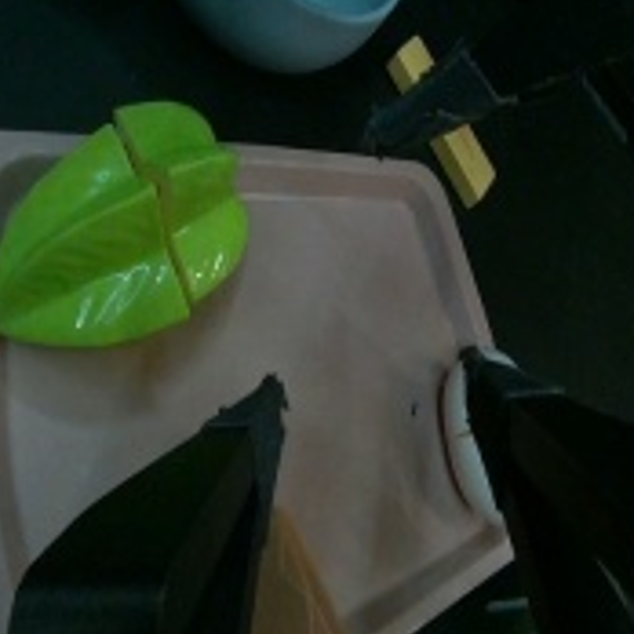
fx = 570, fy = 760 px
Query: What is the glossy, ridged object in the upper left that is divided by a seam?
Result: It appears to be a toy star fruit, bright green and cut into two pieces.
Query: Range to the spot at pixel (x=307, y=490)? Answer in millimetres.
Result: 230 millimeters
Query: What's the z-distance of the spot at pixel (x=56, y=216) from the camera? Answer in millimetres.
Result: 174 millimeters
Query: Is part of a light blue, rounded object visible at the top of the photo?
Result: Yes, it is.
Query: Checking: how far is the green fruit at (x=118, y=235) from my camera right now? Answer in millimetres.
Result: 175 millimeters
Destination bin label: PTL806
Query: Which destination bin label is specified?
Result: PTL806
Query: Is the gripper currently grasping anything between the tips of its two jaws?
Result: No, the space between the tips of the two jaws appears to be empty.
